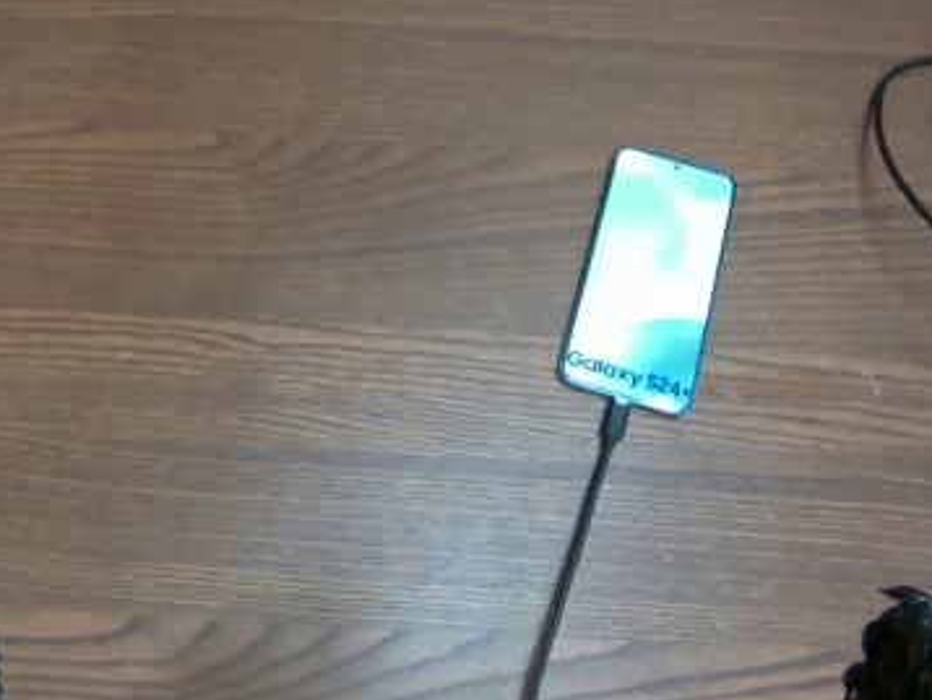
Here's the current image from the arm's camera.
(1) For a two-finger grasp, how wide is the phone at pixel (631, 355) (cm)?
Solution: 7.5
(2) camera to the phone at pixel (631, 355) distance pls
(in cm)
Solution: 47.4
